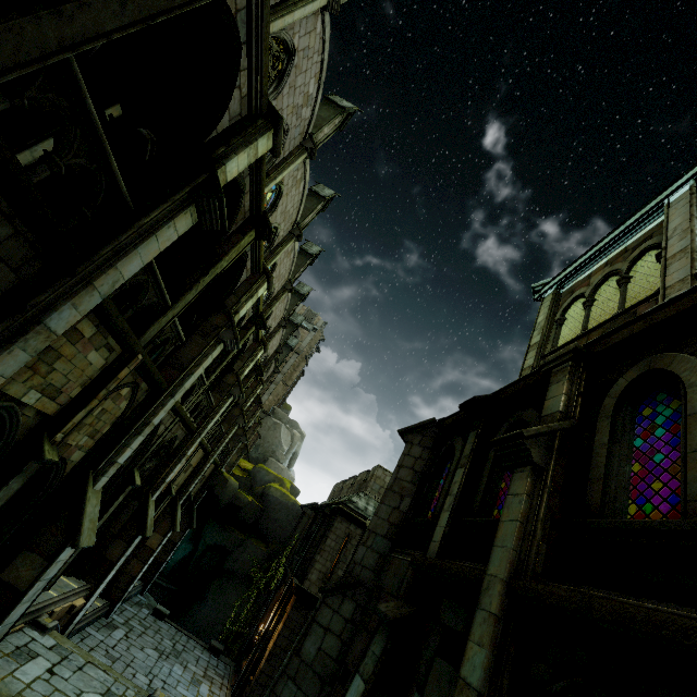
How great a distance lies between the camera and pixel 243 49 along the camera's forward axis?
681cm

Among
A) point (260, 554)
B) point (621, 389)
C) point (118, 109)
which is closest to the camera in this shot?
point (621, 389)

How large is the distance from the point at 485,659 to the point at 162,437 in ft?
42.3

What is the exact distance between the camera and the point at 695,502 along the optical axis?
2.99 metres

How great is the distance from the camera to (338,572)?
733 inches

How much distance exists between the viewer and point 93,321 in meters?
6.73

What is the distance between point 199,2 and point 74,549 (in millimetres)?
12089

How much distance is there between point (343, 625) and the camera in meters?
7.28

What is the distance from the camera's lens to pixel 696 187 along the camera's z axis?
284 inches

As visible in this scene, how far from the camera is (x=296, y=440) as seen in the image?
47312mm

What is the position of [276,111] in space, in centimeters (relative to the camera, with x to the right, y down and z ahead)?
(-167, -547, 805)

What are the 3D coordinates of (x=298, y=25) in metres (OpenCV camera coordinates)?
(-1.75, -11.38, 12.28)

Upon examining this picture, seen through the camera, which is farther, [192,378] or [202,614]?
[202,614]

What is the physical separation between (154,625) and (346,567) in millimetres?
11329

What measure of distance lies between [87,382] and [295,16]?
1262 centimetres

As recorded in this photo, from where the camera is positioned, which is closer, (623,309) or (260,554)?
(623,309)

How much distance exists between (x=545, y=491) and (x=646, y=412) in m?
1.63

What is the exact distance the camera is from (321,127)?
17.6m

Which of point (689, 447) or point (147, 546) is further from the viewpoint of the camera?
point (147, 546)

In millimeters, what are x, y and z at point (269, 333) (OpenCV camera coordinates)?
(-7278, -1355, 32125)

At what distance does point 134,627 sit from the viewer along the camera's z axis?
1781 cm

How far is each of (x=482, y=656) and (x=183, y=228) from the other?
7870 mm

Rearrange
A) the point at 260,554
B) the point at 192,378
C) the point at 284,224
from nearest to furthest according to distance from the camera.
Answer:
the point at 192,378
the point at 284,224
the point at 260,554
